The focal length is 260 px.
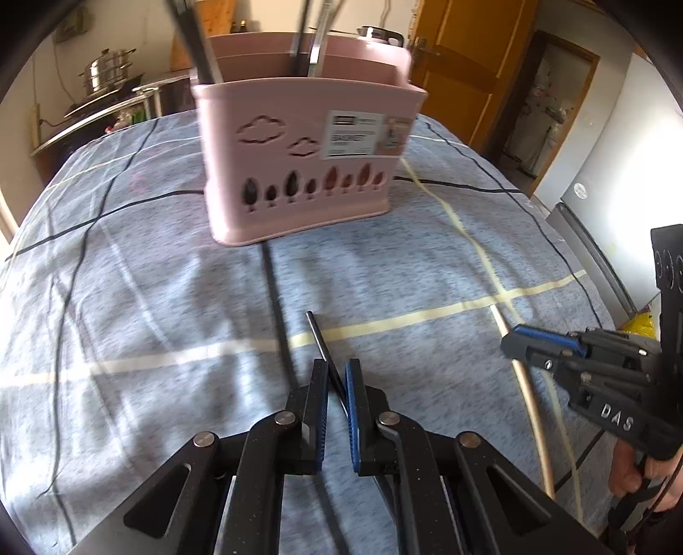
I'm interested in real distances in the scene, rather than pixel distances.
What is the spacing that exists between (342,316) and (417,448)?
93 mm

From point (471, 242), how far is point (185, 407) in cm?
24.0

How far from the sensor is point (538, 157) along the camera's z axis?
99.72 inches

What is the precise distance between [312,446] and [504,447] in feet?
0.410

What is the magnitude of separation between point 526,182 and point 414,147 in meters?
3.436

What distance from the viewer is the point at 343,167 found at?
16.1 cm

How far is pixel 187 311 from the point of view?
0.426 feet

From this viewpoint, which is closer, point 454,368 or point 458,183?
point 454,368

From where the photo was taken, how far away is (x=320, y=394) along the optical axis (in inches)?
3.69

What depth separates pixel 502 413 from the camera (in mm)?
128

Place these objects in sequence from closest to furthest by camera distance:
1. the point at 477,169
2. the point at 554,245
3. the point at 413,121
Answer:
1. the point at 413,121
2. the point at 554,245
3. the point at 477,169

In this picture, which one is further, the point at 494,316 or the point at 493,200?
the point at 493,200

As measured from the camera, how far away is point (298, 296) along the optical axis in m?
0.150

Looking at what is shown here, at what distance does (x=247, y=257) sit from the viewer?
0.521ft

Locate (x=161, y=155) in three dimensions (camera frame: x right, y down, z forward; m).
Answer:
(-0.210, -0.169, 0.223)

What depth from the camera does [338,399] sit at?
0.122 metres

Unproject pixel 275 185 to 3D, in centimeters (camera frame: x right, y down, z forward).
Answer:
(-3.9, -7.1, 15.1)
